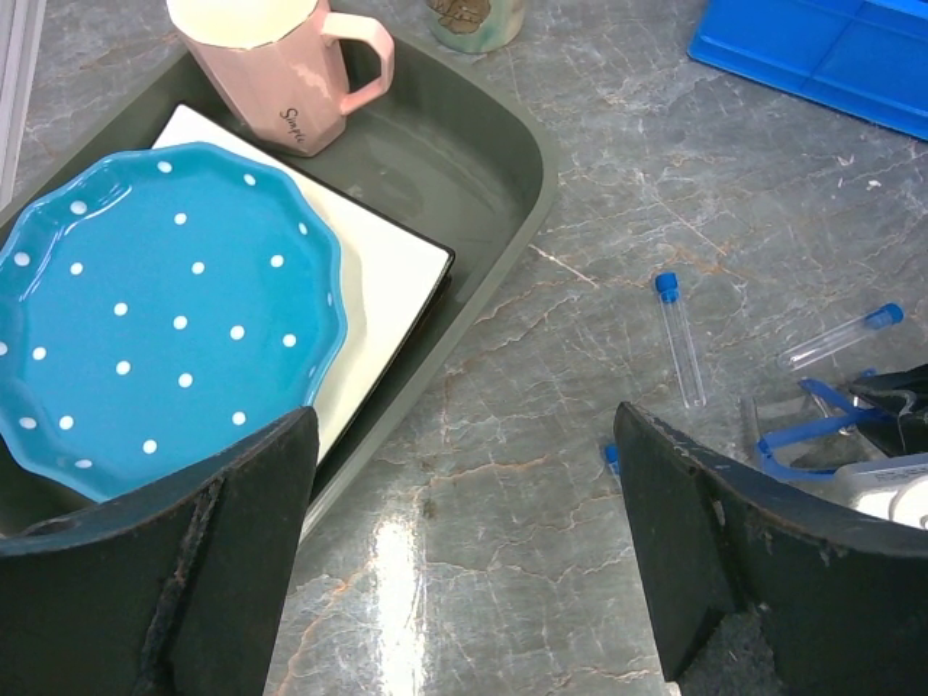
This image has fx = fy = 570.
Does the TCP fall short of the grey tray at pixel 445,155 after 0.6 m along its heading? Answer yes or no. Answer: no
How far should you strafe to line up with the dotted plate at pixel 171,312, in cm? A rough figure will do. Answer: 16 cm to the left
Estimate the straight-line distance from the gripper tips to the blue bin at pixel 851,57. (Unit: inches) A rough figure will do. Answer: ~15 in
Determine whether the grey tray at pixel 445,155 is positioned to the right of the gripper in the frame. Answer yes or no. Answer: no
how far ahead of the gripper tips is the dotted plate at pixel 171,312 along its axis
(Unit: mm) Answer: ~135 mm
